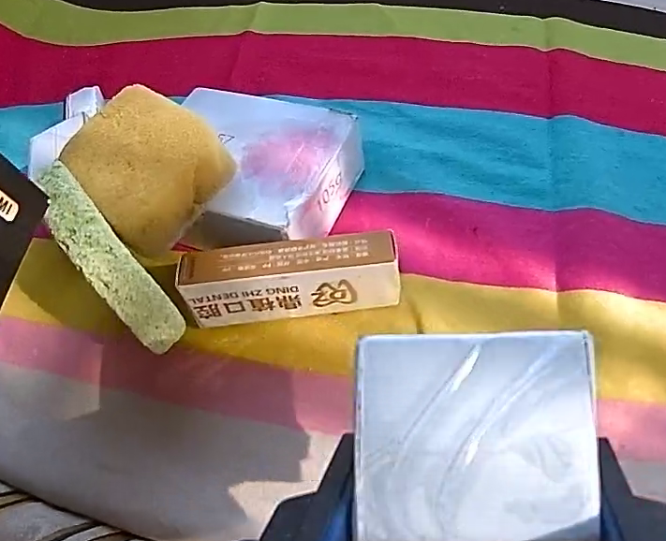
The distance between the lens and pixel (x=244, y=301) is 20.7 centimeters.
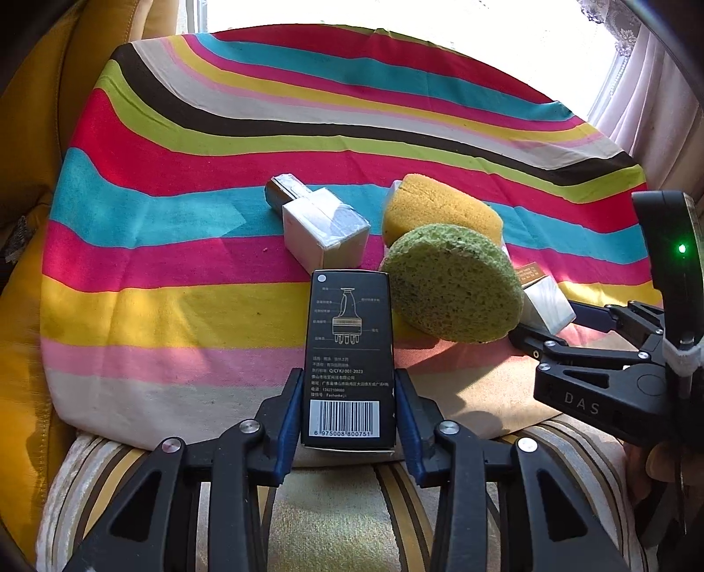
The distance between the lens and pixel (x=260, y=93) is 30.1 centimeters.
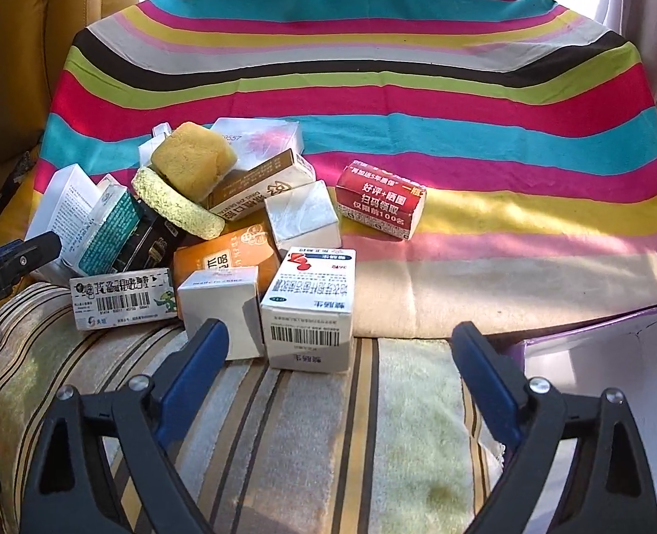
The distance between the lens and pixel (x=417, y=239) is 21.4 centimeters.
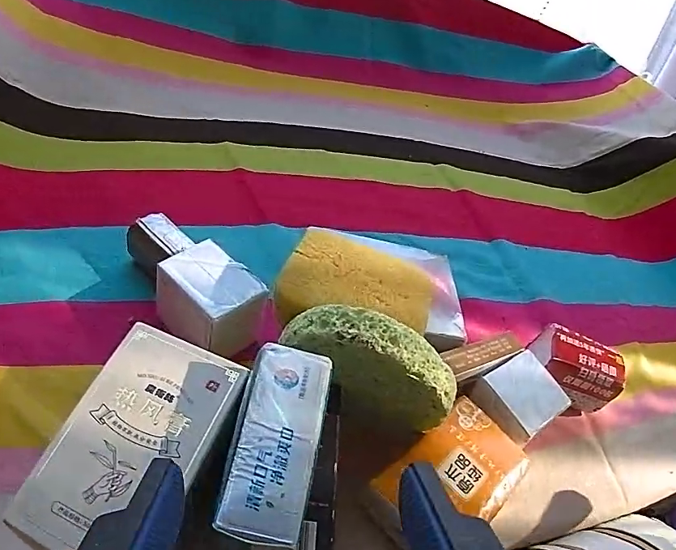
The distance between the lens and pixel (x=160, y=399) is 16.3 centimeters.
